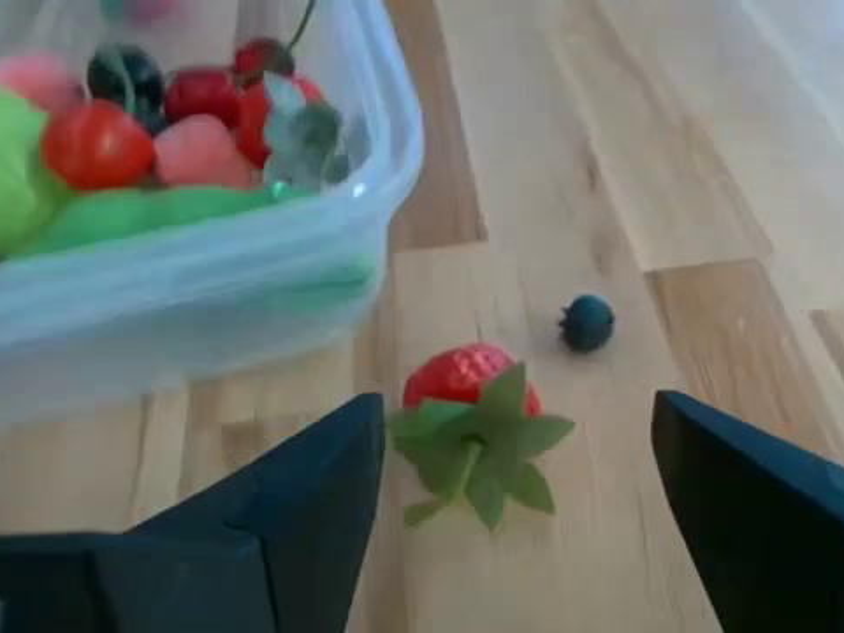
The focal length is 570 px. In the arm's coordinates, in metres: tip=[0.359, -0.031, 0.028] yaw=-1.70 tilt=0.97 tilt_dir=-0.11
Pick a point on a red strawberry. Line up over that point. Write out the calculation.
Red strawberry: at (451, 378)
Going straight down, the gripper lands at: (520, 447)
Gap right in the picture ≈ -0.015 m
Gap up in the picture ≈ 0.013 m
Picture right, in the arm's axes = (cos(yaw), sin(yaw)) = (cos(-1.70), sin(-1.70)) = (-0.129, -0.992)
Picture up, in the arm's axes = (-sin(yaw), cos(yaw)) = (0.992, -0.129)
Move = gap right × picture right + gap up × picture up = -0.015 × (-0.129, -0.992) + 0.013 × (0.992, -0.129) = (0.015, 0.013) m
Goal = tip + move = (0.359, -0.031) + (0.015, 0.013) = (0.374, -0.018) m
Length of the move = √(0.015² + 0.013²) = 0.01985 m
Lined up before moving (within 0.02 m)? 0.01985 < 0.02, so yes
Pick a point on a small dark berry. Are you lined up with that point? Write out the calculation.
Small dark berry: at (588, 317)
Going straight down, the gripper lands at: (520, 447)
Gap right in the picture ≈ 0.021 m
Gap up in the picture ≈ 0.042 m
Picture right, in the arm's axes = (cos(yaw), sin(yaw)) = (cos(-1.70), sin(-1.70)) = (-0.129, -0.992)
Picture up, in the arm's axes = (-sin(yaw), cos(yaw)) = (0.992, -0.129)
Move = gap right × picture right + gap up × picture up = 0.021 × (-0.129, -0.992) + 0.042 × (0.992, -0.129) = (0.039, -0.026) m
Goal = tip + move = (0.359, -0.031) + (0.039, -0.026) = (0.398, -0.057) m
Length of the move = √(0.039² + (-0.026)²) = 0.047 m
Lined up (within 0.02 m)? 0.047 ≥ 0.02, so no
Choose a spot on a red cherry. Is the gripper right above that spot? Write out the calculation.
Red cherry: at (99, 152)
Going straight down, the gripper lands at: (520, 447)
Gap right in the picture ≈ -0.107 m
Gap up in the picture ≈ 0.074 m
Picture right, in the arm's axes = (cos(yaw), sin(yaw)) = (cos(-1.70), sin(-1.70)) = (-0.129, -0.992)
Picture up, in the arm's axes = (-sin(yaw), cos(yaw)) = (0.992, -0.129)
Move = gap right × picture right + gap up × picture up = -0.107 × (-0.129, -0.992) + 0.074 × (0.992, -0.129) = (0.087, 0.097) m
Goal = tip + move = (0.359, -0.031) + (0.087, 0.097) = (0.446, 0.066) m
Length of the move = √(0.087² + 0.097²) = 0.130 m
Lined up (within 0.02 m)? 0.130 ≥ 0.02, so no
